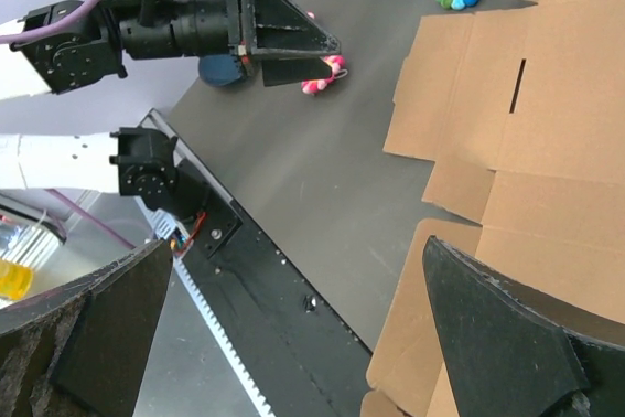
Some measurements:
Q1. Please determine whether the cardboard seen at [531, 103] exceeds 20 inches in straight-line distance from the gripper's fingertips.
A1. No.

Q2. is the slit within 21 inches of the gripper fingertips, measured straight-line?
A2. Yes.

